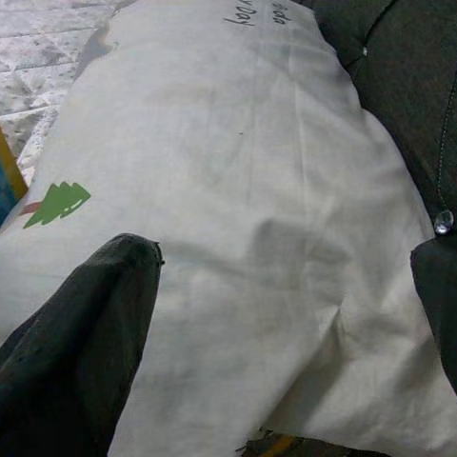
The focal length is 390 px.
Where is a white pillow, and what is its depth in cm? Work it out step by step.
Location: (218, 138)
Opposite edges: (6, 228), (430, 228)
Span in the image = 430 - 6 = 424 px
True span ≈ 29.3 cm
Depth = focal length · true span / span in the image = 390 · 29.3 / 424 = 27.0 cm
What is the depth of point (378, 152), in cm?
29.3
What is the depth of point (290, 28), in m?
0.44
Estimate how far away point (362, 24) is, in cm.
44.5
